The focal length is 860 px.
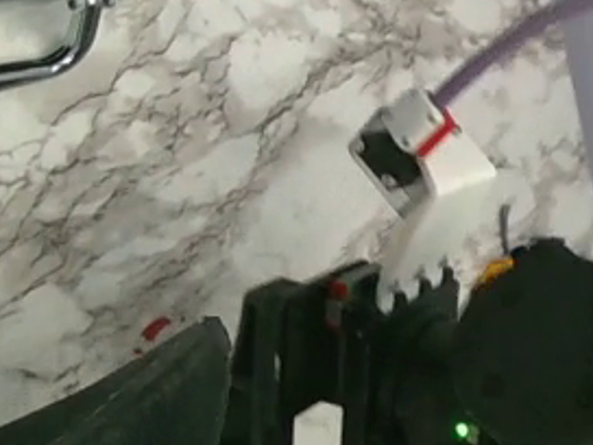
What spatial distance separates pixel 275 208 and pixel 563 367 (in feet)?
0.95

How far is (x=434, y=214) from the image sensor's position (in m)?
0.32

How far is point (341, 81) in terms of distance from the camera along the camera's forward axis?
54.7 centimetres

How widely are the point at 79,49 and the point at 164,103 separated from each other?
0.06 m

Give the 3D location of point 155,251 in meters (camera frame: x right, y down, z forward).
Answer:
(-0.067, 0.015, 0.440)

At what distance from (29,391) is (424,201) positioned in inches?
7.64

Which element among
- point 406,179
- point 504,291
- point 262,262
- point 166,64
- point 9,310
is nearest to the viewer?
point 504,291

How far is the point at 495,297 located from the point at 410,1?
0.40 m

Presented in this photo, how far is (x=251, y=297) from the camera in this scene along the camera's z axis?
30.6cm

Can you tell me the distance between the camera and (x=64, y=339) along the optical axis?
0.40 metres

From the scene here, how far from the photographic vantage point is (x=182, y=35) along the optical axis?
1.508ft

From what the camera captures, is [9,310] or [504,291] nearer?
[504,291]

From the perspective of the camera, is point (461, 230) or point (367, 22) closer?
point (461, 230)

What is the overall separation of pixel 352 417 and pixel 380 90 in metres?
0.30

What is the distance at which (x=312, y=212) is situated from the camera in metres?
0.52

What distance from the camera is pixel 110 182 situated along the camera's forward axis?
42.4cm

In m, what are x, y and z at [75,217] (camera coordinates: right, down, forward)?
(-0.097, -0.002, 0.410)

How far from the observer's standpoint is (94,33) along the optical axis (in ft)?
1.30

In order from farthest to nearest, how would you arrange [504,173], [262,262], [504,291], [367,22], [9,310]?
[504,173]
[367,22]
[262,262]
[9,310]
[504,291]

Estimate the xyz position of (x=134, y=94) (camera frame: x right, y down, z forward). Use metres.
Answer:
(-0.077, -0.062, 0.437)

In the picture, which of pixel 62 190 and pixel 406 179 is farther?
pixel 62 190

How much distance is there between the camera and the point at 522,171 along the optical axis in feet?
2.32

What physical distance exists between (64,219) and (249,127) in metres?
0.12
